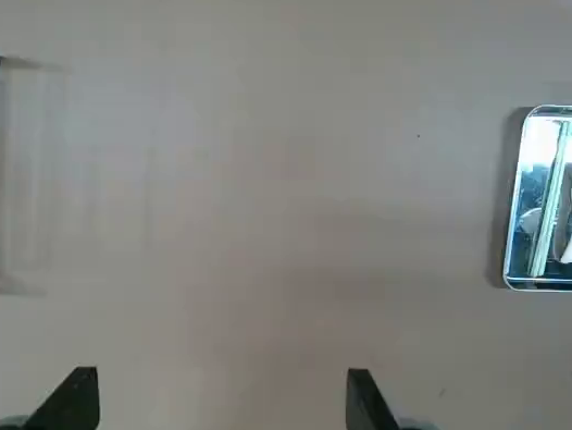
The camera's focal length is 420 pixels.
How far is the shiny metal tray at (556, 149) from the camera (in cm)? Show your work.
Real size ~ 26.7 cm
Opposite edges: (548, 106), (548, 290)
Apparent size = 290 - 106 = 184 px
Depth = focal length * real size / apparent size = 420 * 26.7 / 184 = 60.9 cm
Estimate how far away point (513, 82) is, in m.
0.587
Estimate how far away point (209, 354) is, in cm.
64.5
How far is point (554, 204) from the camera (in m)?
0.605
